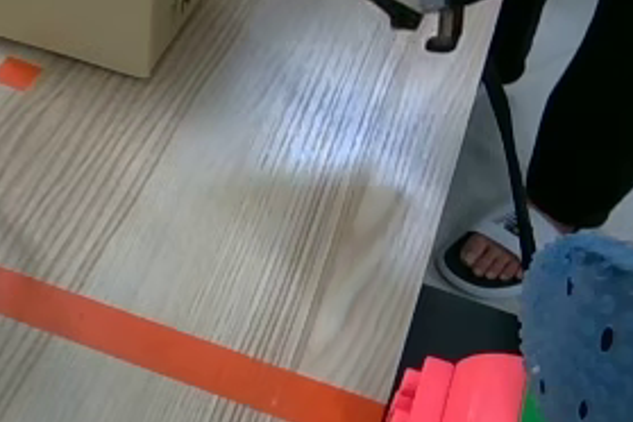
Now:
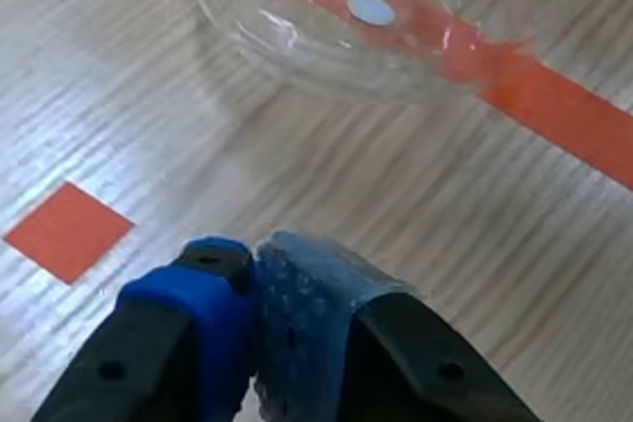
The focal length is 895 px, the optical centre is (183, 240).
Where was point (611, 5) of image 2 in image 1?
[31, 211]
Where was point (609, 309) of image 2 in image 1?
[32, 406]
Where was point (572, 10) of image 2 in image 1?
[8, 220]
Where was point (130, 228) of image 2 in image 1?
out of view
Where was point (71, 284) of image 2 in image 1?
out of view
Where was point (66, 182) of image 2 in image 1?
out of view
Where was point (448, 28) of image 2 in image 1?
out of view
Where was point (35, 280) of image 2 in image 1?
out of view
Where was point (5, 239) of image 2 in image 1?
out of view
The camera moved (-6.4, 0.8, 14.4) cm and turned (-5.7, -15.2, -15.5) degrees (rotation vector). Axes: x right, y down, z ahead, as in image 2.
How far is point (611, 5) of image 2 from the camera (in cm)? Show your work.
Same point in image 1: (31, 211)
Lens distortion: small
Corrected for the turn = (31, 211) rotated by (5.7, 15.2, 15.5) degrees = (293, 115)
Shift in x = 293 − 611 = -318 px
Pixels from centre = 293 − 183 = 110 px
Depth = (focal length × move right − pixels from centre × move ahead) ÷ shift = (895 × (-6.4) − 110 × 14.4) ÷ (-318) = (-5728 − 1584) ÷ (-318) = -7312 ÷ (-318) = 23.0 cm
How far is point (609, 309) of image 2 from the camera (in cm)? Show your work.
Same point in image 1: (32, 406)
Lens distortion: small
Corrected for the turn = (32, 406) rotated by (5.7, 15.2, 15.5) degrees = (243, 301)
Shift in x = 243 − 609 = -366 px
Pixels from centre = 243 − 183 = 60 px
Depth = (focal length × move right − pixels from centre × move ahead) ÷ shift = (895 × (-6.4) − 60 × 14.4) ÷ (-366) = (-5728 − 864) ÷ (-366) = -6592 ÷ (-366) = 18.0 cm
